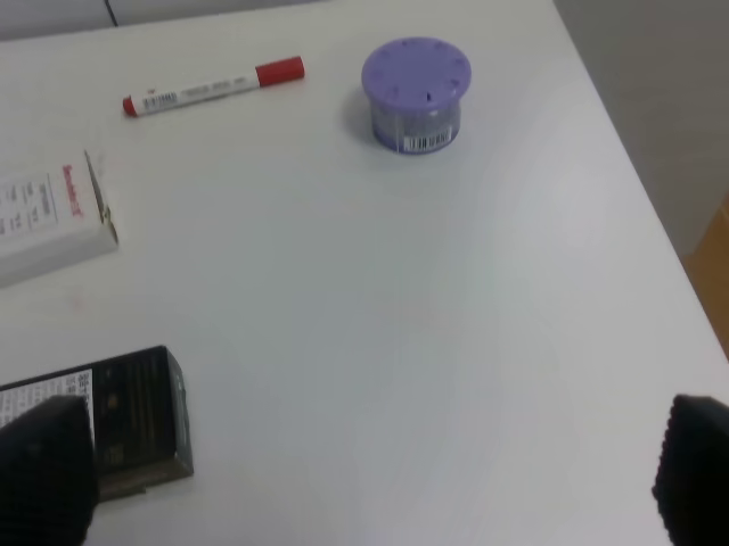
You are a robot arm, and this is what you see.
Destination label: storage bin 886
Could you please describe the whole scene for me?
A pale tabletop holds a red and white marker, a round container with a purple lid, a white box and a dark box-shaped object with a printed label. The middle of the table is clear, and dark gripper tips show at the lower left and right edges.

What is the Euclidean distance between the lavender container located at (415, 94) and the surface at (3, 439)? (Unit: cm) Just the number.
40.4

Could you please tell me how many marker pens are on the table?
There is one marker pen.

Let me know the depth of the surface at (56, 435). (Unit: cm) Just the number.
10.3

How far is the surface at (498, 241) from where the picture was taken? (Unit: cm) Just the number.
45.7

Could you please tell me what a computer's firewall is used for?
Filtering network traffic

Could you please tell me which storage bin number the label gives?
The label gives storage bin 886.

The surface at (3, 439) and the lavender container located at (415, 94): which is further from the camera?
lavender container located at (415, 94)

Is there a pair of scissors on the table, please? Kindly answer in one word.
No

